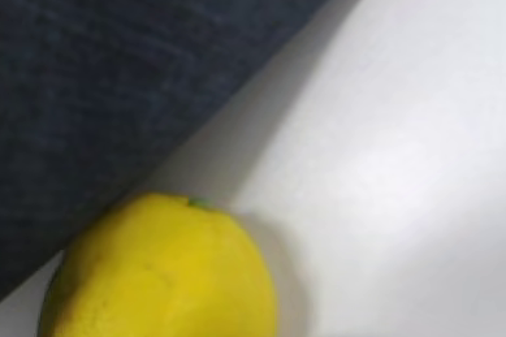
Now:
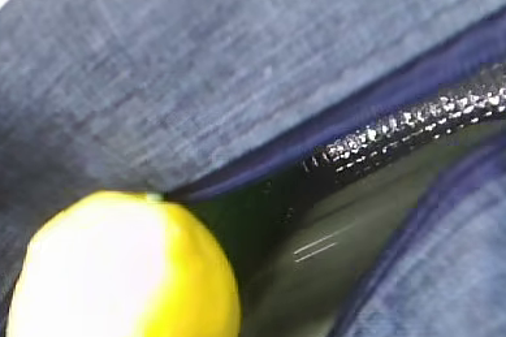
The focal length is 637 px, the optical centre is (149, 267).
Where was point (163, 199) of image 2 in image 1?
moved
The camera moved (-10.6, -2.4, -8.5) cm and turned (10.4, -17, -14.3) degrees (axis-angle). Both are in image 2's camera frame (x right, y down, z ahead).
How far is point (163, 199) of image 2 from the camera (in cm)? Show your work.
Same point in image 1: it moved, so can't triangulate
Depth ≈ 10.8 cm
